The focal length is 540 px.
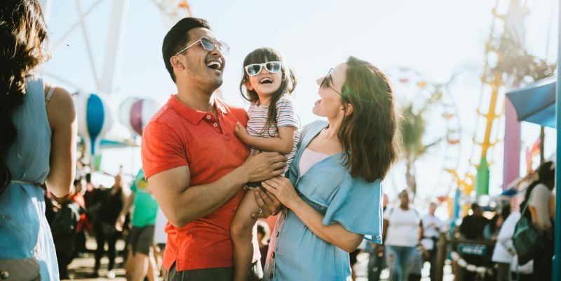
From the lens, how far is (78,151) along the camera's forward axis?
24.9 metres

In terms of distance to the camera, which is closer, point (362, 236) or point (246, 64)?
point (362, 236)

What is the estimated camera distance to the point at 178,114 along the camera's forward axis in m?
2.40

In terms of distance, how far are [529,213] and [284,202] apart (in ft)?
10.9

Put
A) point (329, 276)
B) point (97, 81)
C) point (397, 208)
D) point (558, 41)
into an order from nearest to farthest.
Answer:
point (329, 276), point (558, 41), point (397, 208), point (97, 81)

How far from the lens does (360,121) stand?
242cm

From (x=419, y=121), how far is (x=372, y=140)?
1644 inches

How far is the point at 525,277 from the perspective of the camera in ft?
19.4

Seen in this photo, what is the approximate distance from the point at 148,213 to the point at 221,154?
5.15m

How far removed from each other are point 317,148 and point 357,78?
0.38 meters

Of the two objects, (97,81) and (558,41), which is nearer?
(558,41)

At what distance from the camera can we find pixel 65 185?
6.42 feet

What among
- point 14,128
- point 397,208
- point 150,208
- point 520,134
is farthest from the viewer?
point 520,134

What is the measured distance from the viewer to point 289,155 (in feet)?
8.89

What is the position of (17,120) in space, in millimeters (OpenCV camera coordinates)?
(-836, -63, 1724)

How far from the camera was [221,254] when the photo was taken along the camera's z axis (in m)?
2.31

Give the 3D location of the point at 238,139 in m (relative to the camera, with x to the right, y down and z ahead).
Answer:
(-0.20, 0.00, 2.57)

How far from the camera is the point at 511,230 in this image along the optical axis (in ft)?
24.9

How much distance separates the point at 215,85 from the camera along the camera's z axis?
251 centimetres

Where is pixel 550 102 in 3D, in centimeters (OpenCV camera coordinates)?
(268, -37, 540)

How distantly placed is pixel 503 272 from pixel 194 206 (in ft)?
22.6

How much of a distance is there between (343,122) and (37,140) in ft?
4.29
